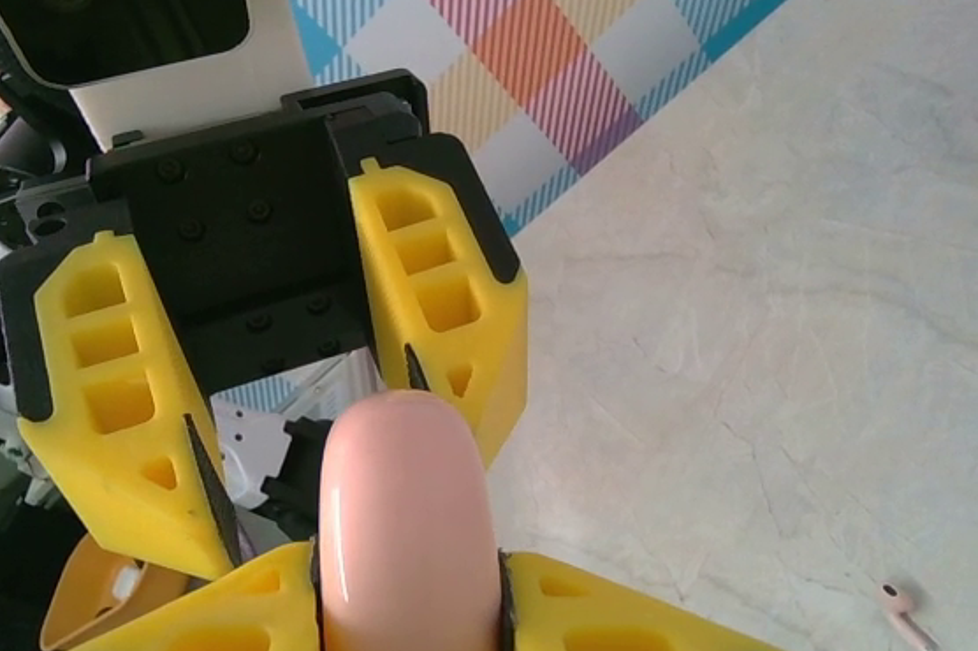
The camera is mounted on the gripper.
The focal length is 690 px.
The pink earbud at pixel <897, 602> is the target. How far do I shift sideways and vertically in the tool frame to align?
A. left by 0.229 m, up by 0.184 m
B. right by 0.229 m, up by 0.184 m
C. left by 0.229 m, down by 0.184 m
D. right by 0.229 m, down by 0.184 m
D. right by 0.229 m, down by 0.184 m
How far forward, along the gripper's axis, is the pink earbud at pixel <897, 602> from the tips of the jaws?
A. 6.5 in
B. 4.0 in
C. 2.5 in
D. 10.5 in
A. 6.5 in
